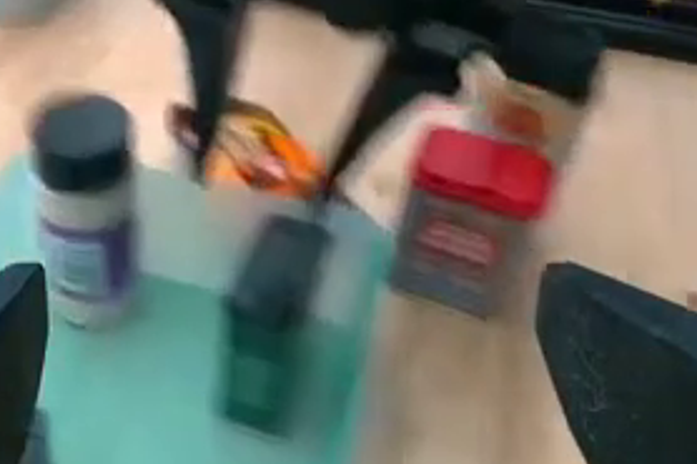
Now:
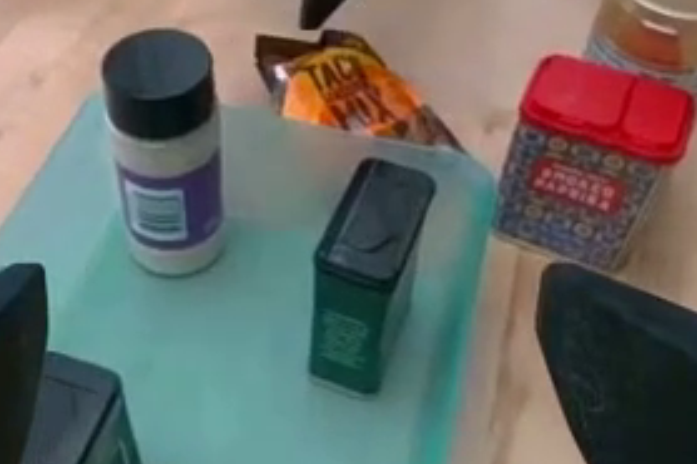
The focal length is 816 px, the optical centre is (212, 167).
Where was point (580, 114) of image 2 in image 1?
[460, 178]
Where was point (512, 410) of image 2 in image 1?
[408, 447]
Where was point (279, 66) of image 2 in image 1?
[190, 131]
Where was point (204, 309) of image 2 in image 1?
[119, 358]
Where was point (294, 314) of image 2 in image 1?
[205, 362]
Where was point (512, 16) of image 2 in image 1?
hidden
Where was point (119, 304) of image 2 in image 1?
hidden
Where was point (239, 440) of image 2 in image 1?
out of view
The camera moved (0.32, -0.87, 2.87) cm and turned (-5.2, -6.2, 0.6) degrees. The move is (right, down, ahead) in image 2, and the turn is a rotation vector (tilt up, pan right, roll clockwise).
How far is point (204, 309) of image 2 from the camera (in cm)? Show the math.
In image 1: (119, 358)
Lens distortion: small
With the camera's turn undone = (119, 358) rotated by (5.2, 6.2, -0.6) degrees = (210, 281)
Shift in y = 281 - 309 = -28 px
Pixels from centre = 281 - 167 = 114 px
Depth = (focal length × move down - pixels from centre × move ahead) / shift = (816 × (-0.87) - 114 × 2.87) / (-28) = (-709.92 - 327.18) / (-28) = -1037.1 / (-28) = 37.0 cm
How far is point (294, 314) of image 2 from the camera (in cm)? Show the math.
In image 1: (205, 362)
Lens distortion: small
With the camera's turn undone = (205, 362) rotated by (5.2, 6.2, -0.6) degrees = (295, 285)
Shift in y = 285 - 314 = -29 px
Pixels from centre = 285 - 167 = 118 px
Depth = (focal length × move down - pixels from centre × move ahead) / shift = (816 × (-0.87) - 118 × 2.87) / (-29) = (-709.92 - 338.66) / (-29) = -1048.58 / (-29) = 36.2 cm
